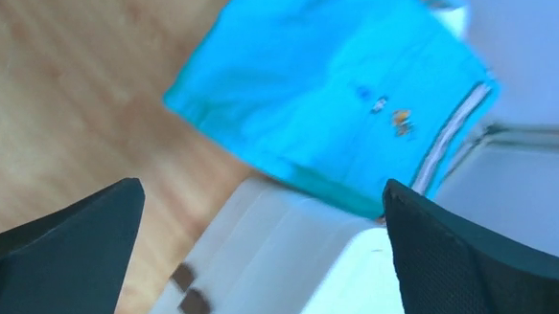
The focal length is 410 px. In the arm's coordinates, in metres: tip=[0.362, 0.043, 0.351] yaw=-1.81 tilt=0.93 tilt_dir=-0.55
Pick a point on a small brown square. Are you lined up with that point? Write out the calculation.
Small brown square: pixel (196, 308)
Where the gripper would land if it went straight down: (153, 152)
Error right in the image ≈ 0.024 m
Error up in the image ≈ -0.130 m
Image right, in the arm's axes = (cos(yaw), sin(yaw)) = (cos(-1.81), sin(-1.81)) = (-0.237, -0.972)
Image up, in the arm's axes = (-sin(yaw), cos(yaw)) = (0.972, -0.237)
Move = error right × image right + error up × image up = 0.024 × (-0.237, -0.972) + (-0.130) × (0.972, -0.237) = (-0.132, 0.007) m
Target = tip + move = (0.362, 0.043) + (-0.132, 0.007) = (0.230, 0.050) m
Distance to move = √((-0.132)² + 0.007²) = 0.132 m
Lined up (within 0.02 m)? 0.132 ≥ 0.02, so no
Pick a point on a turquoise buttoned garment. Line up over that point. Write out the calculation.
Turquoise buttoned garment: pixel (331, 84)
Where the gripper would land if it went straight down: (153, 152)
Error right in the image ≈ 0.162 m
Error up in the image ≈ 0.071 m
Image right, in the arm's axes = (cos(yaw), sin(yaw)) = (cos(-1.81), sin(-1.81)) = (-0.237, -0.972)
Image up, in the arm's axes = (-sin(yaw), cos(yaw)) = (0.972, -0.237)
Move = error right × image right + error up × image up = 0.162 × (-0.237, -0.972) + 0.071 × (0.972, -0.237) = (0.031, -0.174) m
Target = tip + move = (0.362, 0.043) + (0.031, -0.174) = (0.393, -0.131) m
Distance to move = √(0.031² + (-0.174)²) = 0.177 m
Already lined up (within 0.02 m)? 0.177 ≥ 0.02, so no
